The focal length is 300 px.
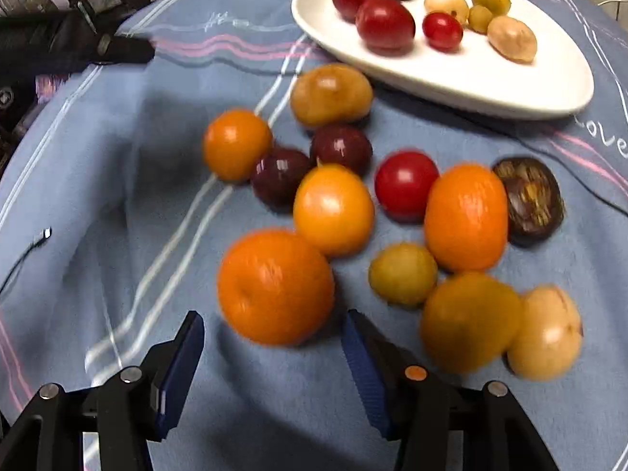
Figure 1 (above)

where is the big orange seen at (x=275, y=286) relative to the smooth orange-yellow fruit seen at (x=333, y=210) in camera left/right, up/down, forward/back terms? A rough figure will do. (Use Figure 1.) 0.02 meters to the left; 0.03 meters down; 0.02 meters back
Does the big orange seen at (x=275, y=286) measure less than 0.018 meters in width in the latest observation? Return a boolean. False
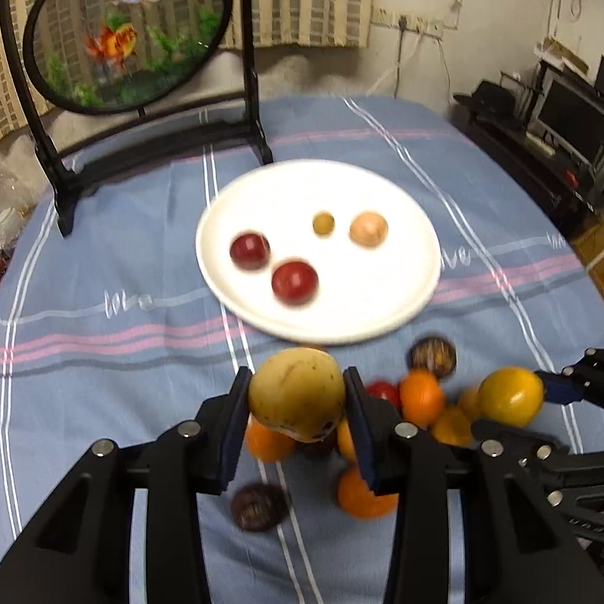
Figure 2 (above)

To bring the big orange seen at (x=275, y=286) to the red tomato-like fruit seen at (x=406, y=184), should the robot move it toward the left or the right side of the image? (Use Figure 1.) Right
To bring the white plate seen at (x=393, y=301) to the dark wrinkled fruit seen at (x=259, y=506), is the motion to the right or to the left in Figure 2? Left
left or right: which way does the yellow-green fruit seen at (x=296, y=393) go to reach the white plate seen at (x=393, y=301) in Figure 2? Right
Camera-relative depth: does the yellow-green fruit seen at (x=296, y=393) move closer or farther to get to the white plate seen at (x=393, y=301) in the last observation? Farther
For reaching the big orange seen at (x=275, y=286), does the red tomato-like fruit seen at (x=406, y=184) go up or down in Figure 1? Down
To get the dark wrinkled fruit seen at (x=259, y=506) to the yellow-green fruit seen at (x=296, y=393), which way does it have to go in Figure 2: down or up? Up
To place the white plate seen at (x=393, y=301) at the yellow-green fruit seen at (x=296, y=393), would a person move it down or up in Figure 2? Down
